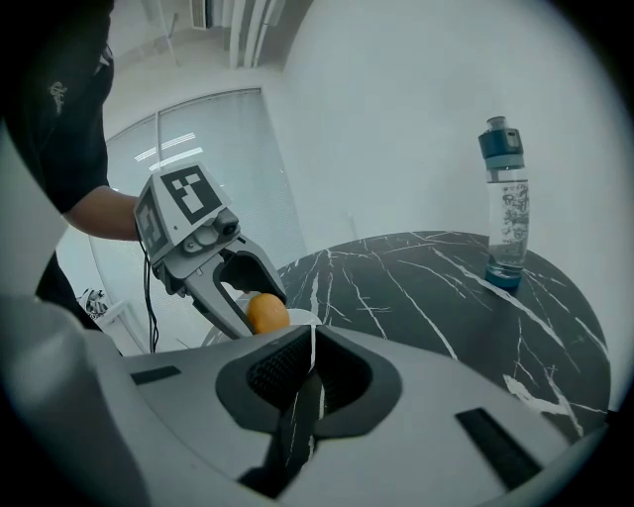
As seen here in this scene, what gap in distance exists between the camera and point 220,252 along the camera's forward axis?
0.16 metres

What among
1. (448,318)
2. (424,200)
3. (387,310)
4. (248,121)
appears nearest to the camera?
(448,318)

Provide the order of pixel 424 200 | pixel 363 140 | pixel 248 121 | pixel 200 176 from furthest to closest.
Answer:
pixel 248 121, pixel 363 140, pixel 424 200, pixel 200 176

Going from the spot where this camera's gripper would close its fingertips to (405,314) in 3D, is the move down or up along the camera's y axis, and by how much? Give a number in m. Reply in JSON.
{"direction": "down", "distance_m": 0.043}

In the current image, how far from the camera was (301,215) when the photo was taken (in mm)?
1435

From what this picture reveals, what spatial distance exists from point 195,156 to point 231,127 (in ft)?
1.42

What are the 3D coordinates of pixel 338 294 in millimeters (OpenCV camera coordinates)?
(44, 91, 307)

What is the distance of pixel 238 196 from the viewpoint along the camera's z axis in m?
1.21

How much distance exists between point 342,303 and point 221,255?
218 mm

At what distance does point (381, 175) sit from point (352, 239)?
0.52m

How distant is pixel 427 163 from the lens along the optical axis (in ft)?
1.60

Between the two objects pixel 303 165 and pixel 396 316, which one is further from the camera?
pixel 303 165

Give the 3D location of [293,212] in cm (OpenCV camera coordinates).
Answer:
(-22.8, -37.6, 140.6)

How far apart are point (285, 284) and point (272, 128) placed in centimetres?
153.6

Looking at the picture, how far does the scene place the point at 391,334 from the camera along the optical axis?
17.5cm

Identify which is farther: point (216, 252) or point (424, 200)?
point (424, 200)

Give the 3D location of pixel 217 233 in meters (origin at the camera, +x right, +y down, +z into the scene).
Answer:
(-0.107, -0.020, 0.143)

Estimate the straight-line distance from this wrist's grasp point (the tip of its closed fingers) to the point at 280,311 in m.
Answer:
0.07

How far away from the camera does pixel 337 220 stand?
3.819 ft

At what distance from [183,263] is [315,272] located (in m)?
0.36

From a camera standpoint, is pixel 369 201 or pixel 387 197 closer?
pixel 387 197

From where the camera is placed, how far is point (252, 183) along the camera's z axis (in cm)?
123.3

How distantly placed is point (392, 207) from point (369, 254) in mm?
436

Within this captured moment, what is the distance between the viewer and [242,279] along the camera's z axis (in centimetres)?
20.6

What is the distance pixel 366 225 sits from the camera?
97.1cm

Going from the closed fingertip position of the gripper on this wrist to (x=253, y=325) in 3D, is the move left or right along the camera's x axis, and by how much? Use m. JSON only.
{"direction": "left", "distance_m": 0.061}

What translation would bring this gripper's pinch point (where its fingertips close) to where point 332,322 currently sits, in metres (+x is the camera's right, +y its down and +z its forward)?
(0.032, 0.064, 0.125)
